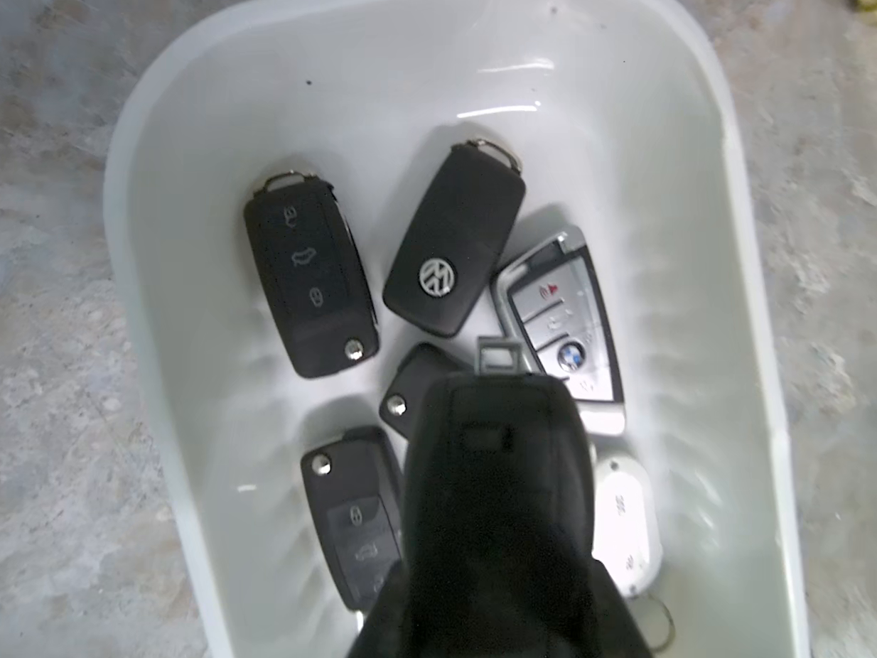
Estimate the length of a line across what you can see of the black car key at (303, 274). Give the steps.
True size ≈ 3.4 cm
Edges: (263, 289), (358, 255)
Size in the image = √((358 − 263)² + (289 − 255)²) = 101 px
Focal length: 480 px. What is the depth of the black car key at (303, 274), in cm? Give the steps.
Distance = focal length × true size / size in the image = 480 × 3.4 / 101 = 16.2 cm
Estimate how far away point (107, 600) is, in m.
0.186
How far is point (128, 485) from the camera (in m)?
0.184
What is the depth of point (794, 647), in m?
0.143
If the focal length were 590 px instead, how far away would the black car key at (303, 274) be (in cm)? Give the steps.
Distance = focal length × true size / size in the image = 590 × 3.4 / 101 = 19.9 cm
